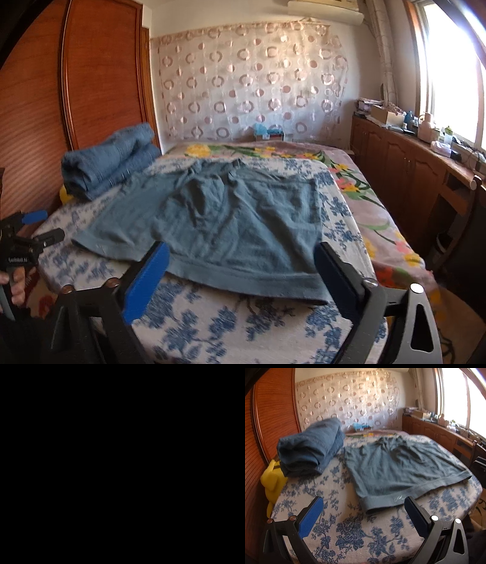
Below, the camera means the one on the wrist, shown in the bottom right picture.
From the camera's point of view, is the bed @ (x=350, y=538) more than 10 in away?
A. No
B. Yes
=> A
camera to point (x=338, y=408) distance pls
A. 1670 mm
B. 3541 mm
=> A
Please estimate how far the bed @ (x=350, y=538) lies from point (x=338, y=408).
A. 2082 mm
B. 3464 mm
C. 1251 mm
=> A
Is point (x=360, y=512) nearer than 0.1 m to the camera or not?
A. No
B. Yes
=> A
